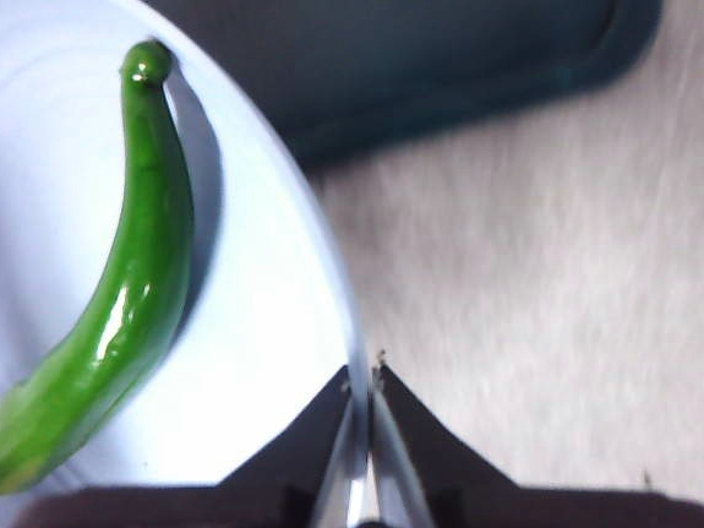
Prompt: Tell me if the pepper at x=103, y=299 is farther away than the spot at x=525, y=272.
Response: Nope.

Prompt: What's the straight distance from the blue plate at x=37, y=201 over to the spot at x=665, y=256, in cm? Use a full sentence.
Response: The straight-line distance between the blue plate at x=37, y=201 and the spot at x=665, y=256 is 20.4cm.

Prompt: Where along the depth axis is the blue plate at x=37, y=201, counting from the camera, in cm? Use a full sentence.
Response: The depth of the blue plate at x=37, y=201 is 17.9cm.

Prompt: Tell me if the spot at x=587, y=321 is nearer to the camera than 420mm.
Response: Yep.

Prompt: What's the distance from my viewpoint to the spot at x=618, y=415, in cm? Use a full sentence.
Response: The range from the camera to the spot at x=618, y=415 is 19.5cm.

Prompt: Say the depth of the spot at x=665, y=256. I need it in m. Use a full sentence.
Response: The spot at x=665, y=256 appears at a camera distance of 0.181m.

